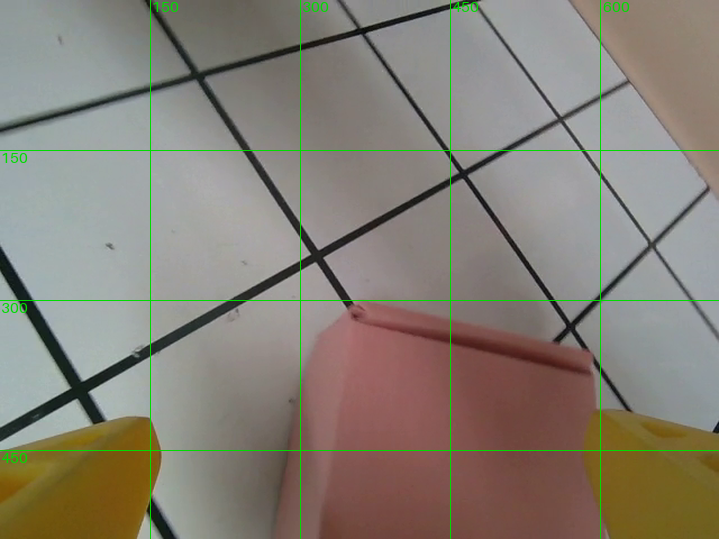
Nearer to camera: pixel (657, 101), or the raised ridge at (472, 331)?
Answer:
the raised ridge at (472, 331)
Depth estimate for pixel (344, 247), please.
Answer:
20 cm
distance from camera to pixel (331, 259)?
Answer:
20 cm
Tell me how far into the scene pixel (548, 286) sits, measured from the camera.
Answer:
24 cm
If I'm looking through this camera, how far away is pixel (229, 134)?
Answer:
20 cm
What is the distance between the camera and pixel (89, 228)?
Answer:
16 cm
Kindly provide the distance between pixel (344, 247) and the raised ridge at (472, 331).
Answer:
7 cm
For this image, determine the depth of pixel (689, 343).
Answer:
26 cm
